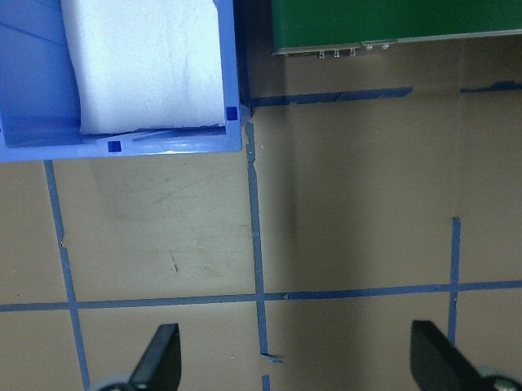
Report the foam's offset above or below the gripper's aim line in the tool frame. Tell me briefly.
Answer:
Offset is 17.5 centimetres up.
Is it a move to the right to line the TCP up with the foam? Answer yes or no.
Answer:
no
What's the approach distance from the fingertips to the foam? Tell me briefly.
Answer:
Roughly 24.9 centimetres ahead of the tips.
